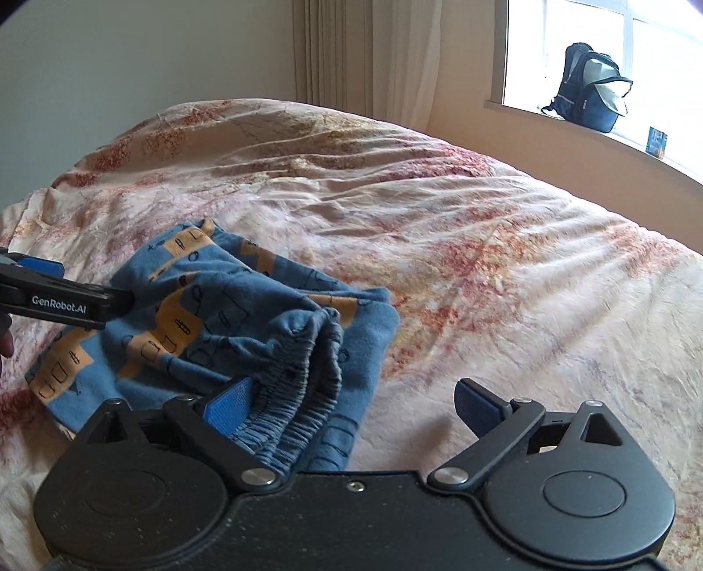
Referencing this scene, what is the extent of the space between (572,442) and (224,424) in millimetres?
107

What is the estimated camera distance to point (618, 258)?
0.249 m

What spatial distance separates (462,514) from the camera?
46 mm

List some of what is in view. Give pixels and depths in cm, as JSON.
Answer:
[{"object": "dark backpack", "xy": [589, 88], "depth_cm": 94.2}]

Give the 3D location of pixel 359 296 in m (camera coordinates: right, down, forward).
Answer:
(0.003, -0.004, 0.197)

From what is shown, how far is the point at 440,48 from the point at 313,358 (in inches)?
68.77

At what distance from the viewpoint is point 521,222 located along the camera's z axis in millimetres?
280

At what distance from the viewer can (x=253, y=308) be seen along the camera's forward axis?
17.5 cm

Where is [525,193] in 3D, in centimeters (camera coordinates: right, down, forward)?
(19.5, -12.5, 32.7)

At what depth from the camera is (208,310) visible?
178 millimetres

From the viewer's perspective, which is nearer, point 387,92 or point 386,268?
point 386,268

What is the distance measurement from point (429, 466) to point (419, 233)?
0.197 m

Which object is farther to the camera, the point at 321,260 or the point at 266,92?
the point at 266,92

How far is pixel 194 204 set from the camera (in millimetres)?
343

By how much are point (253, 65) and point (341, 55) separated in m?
0.567

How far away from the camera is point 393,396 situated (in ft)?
0.532

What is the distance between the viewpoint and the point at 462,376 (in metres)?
0.170

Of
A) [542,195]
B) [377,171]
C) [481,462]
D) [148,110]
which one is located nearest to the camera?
[481,462]
